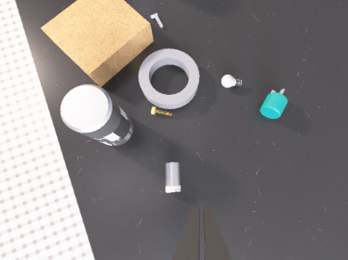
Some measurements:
how much further forward from the fingertips to the box at (x=100, y=34)
Use centimeters.
33 centimetres
how much further forward from the fingertips to the charger at (x=274, y=105)
Use centimeters.
27 centimetres
how much further forward from the fingertips to the roll of tape at (x=166, y=60)
Use centimeters.
34 centimetres
how much further forward from the fingertips to the bolt at (x=156, y=111)
Use centimeters.
28 centimetres
how much further forward from the fingertips to the bulb at (x=230, y=81)
Use centimeters.
32 centimetres
how much further forward from the fingertips to the battery at (x=172, y=177)
Use centimeters.
19 centimetres
